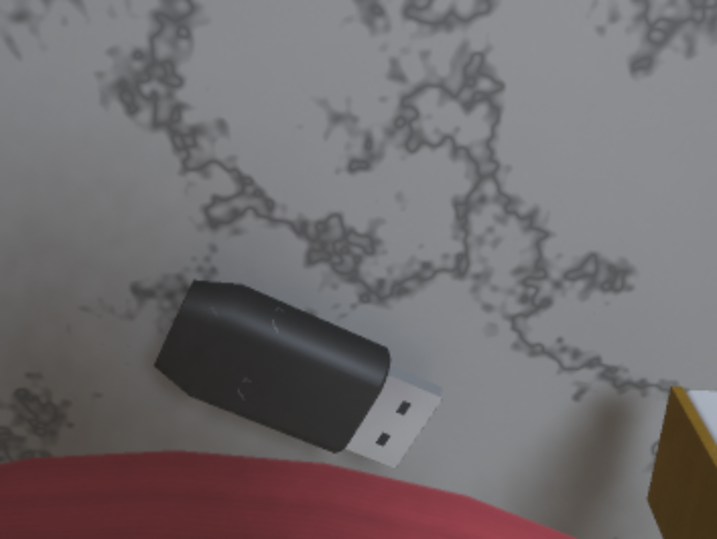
Checking: how far is the plug located at column 295, row 373 from my camera right now? In centimetres, please.

10.3 centimeters.

How far apart, point to point, are the spot at column 523, row 74 and the spot at column 358, row 428? In centimetres, please.

5.2 centimeters.

Work out how far the spot at column 453, row 391 is from the camera's viewpoint. In centimetres, please.

11.5 centimeters.

